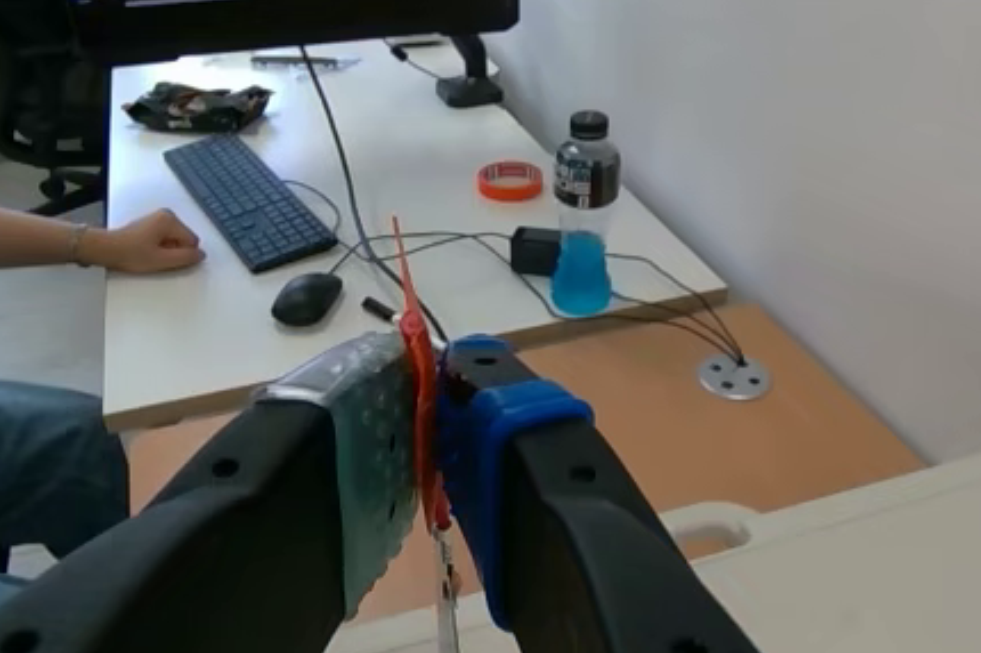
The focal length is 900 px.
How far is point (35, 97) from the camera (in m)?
2.189
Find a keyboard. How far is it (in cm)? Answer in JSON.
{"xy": [247, 204], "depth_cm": 117.8}
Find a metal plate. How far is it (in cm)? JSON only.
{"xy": [724, 377], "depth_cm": 92.2}
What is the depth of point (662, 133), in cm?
117.1
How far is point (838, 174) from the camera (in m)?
0.865
